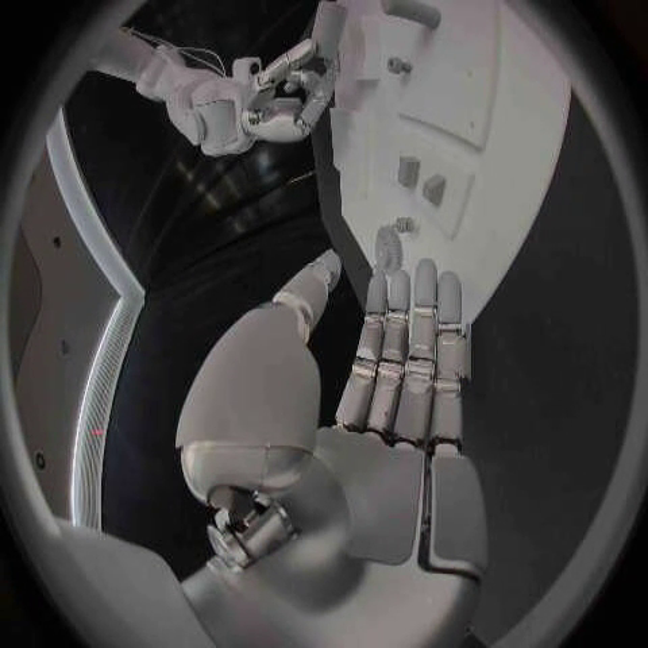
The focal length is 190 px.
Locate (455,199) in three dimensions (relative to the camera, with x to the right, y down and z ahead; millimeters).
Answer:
(97, -77, 106)

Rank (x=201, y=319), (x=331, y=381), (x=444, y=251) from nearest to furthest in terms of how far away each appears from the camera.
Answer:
1. (x=444, y=251)
2. (x=331, y=381)
3. (x=201, y=319)

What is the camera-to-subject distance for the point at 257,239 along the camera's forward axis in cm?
116.2

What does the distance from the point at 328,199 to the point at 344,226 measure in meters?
0.134

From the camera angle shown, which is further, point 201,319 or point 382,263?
point 201,319

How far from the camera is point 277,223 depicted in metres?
1.164

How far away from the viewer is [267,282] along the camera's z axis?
3.137ft

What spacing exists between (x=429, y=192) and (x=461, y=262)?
0.172 ft

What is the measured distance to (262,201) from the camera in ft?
3.445

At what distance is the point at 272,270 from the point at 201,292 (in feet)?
1.718

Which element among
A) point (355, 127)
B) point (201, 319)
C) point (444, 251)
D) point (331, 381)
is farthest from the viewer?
point (201, 319)

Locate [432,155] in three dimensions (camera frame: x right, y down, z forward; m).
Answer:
(0.087, -0.113, 0.112)

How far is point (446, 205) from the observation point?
11.7 centimetres

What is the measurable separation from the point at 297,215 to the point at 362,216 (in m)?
0.979

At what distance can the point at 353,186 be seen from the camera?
298mm

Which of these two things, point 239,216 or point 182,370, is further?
point 239,216

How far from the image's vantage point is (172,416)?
0.699 metres

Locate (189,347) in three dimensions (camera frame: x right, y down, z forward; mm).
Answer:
(-766, 94, 866)

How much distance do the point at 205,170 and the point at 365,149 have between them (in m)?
1.176

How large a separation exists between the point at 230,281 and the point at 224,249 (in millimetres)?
346

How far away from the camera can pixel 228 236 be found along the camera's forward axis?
117.1 centimetres

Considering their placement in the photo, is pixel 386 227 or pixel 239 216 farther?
pixel 239 216

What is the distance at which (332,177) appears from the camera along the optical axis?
0.397m
